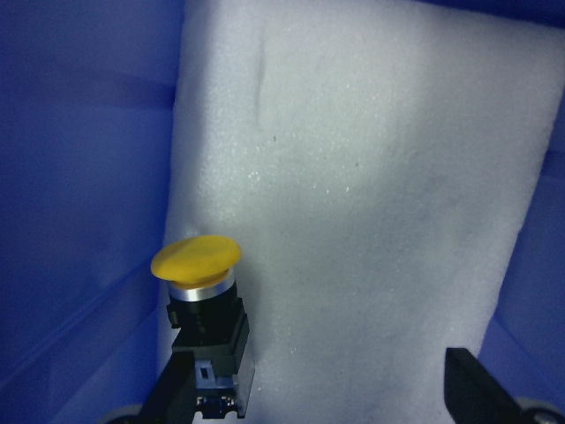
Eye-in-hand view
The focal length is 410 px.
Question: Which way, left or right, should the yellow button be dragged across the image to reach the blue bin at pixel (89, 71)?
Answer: left

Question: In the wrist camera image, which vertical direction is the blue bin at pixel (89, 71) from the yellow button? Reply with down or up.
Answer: up

